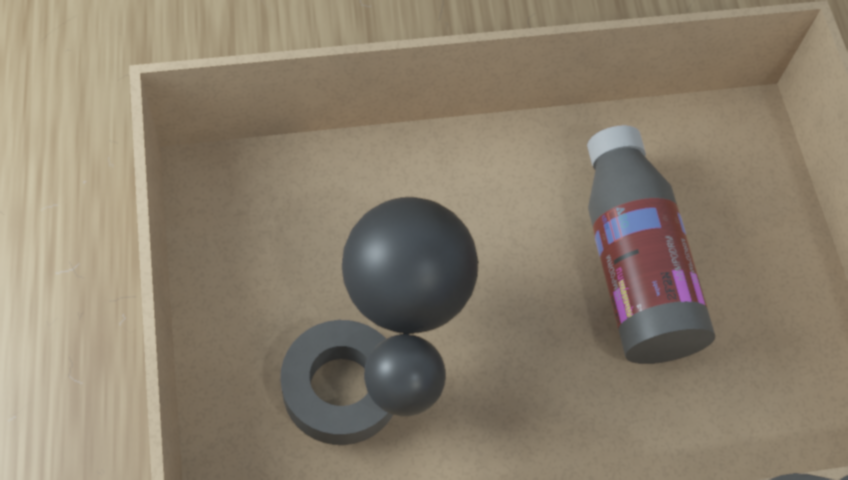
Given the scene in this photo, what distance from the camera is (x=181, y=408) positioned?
1.895ft

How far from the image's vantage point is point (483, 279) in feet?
2.04

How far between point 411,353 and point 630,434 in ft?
0.43

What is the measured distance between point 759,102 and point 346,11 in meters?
0.26

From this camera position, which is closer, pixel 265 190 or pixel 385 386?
pixel 385 386

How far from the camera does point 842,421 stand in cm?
59.6

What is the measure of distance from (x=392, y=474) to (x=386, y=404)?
0.05 metres

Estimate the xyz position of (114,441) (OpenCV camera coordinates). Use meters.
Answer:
(-0.155, 0.101, 0.571)

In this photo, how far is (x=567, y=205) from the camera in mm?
645

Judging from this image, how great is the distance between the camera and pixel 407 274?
1.711 feet

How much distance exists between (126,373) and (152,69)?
0.16m

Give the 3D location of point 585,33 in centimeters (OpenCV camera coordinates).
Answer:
(8.7, -11.1, 61.3)

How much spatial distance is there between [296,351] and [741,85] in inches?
12.49

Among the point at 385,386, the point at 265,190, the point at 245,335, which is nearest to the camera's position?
the point at 385,386

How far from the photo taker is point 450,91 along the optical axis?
2.109ft

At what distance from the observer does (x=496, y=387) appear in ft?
1.95

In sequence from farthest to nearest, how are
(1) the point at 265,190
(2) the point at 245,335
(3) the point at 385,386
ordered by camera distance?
(1) the point at 265,190 > (2) the point at 245,335 > (3) the point at 385,386

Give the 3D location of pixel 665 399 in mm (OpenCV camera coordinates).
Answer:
(126, 83, 595)

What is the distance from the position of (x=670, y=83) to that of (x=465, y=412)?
236 millimetres

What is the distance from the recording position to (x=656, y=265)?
0.58 metres

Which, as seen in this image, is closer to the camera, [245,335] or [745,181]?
[245,335]

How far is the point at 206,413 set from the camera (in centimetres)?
57.7
